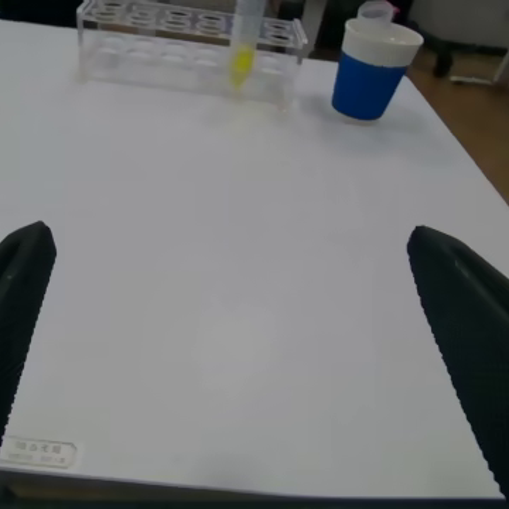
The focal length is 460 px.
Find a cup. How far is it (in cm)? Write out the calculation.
Position in the image: (381, 44)
Endpoints: (341, 57), (398, 80)
Apparent size = sqrt((398 - 341)^2 + (80 - 57)^2) = 61 px
True size ≈ 6.3 cm
Distance = focal length * true size / apparent size = 460 * 6.3 / 61 = 47.5 cm
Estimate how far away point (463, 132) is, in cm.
223.7
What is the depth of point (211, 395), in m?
0.243
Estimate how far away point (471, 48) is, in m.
3.238
